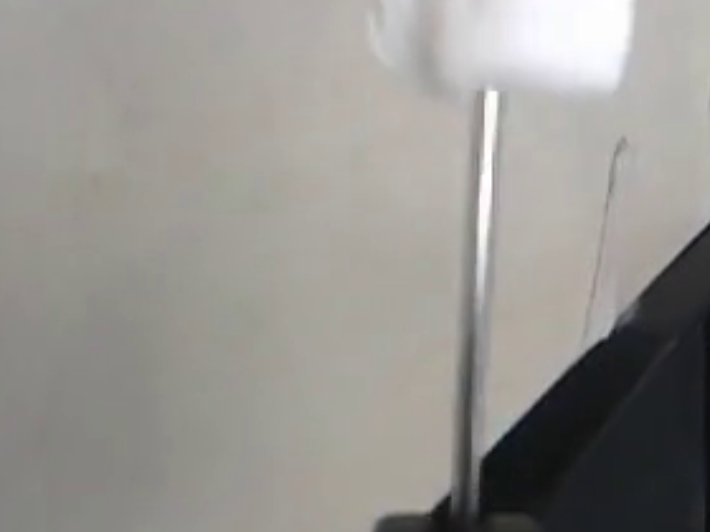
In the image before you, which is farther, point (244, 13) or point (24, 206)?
point (244, 13)

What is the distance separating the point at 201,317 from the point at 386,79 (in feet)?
0.249

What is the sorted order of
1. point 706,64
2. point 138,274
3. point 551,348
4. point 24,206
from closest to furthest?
1. point 24,206
2. point 138,274
3. point 551,348
4. point 706,64

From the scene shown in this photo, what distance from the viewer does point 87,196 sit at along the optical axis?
0.654ft

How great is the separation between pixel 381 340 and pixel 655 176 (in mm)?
183

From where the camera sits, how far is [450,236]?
0.302m

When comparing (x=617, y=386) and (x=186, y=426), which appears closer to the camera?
(x=186, y=426)

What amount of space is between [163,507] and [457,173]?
0.392 feet

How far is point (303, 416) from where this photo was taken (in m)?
0.255

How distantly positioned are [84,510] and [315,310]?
2.72 inches

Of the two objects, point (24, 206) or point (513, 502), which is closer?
point (24, 206)

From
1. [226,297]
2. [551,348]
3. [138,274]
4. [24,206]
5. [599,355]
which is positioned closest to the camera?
[24,206]

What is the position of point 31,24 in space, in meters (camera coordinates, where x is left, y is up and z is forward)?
(0.047, 0.035, 0.187)

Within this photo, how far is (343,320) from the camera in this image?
0.265m

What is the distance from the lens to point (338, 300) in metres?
0.263

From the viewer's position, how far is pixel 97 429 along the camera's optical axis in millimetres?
205

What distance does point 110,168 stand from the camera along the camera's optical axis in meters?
0.203

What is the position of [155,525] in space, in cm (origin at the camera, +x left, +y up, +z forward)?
(3.4, -4.5, 21.9)

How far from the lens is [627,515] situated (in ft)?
1.306

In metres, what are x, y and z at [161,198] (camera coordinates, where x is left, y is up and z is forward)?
(0.032, 0.011, 0.213)

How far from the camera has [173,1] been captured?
8.36 inches

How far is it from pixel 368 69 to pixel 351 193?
0.027 metres

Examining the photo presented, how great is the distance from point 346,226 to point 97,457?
0.079m
